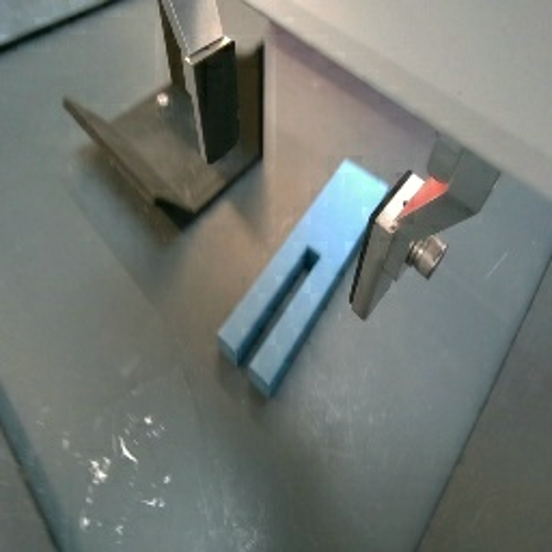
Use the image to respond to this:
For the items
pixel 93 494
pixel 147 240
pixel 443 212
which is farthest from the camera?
pixel 147 240

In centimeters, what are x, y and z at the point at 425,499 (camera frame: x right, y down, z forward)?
(8.1, 8.7, 17.3)

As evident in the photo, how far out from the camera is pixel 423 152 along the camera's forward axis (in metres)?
0.30

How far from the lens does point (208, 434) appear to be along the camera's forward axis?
186mm

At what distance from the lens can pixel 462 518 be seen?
0.505 feet

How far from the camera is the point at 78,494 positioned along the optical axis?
17.1 cm

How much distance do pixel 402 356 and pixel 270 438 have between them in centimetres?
9.0

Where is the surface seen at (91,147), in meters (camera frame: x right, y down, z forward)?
(-0.156, -0.084, 0.293)

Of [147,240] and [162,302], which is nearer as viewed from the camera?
[162,302]

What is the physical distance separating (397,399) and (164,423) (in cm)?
13.4

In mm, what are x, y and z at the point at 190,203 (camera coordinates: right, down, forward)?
(-59, -41, 254)

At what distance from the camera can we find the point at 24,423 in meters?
0.19

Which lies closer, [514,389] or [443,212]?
[443,212]

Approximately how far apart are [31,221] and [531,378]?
0.34 metres

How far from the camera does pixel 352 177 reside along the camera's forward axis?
10.14 inches

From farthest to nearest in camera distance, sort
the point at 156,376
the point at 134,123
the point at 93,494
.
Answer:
the point at 134,123
the point at 156,376
the point at 93,494

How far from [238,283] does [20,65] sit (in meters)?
0.32

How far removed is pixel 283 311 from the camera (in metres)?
0.22

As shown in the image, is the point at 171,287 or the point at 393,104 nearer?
the point at 171,287

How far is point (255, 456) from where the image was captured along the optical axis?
0.594 ft

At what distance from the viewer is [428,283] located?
9.19 inches

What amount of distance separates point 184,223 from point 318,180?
0.11m

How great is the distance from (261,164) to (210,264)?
0.09 m
